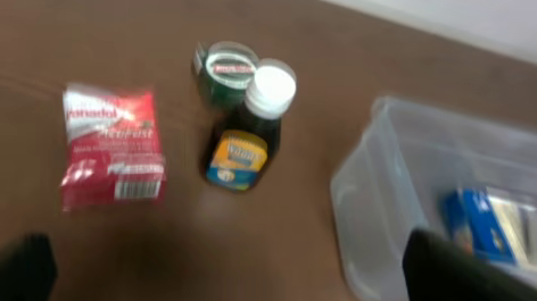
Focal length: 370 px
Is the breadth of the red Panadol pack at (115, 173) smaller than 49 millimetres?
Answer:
No
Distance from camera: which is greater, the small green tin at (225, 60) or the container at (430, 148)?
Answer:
That would be the small green tin.
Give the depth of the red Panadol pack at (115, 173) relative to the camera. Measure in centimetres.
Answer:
The red Panadol pack at (115, 173) sits about 24.7 centimetres away.
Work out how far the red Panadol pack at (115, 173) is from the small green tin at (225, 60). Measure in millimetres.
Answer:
It comes to 179 millimetres.
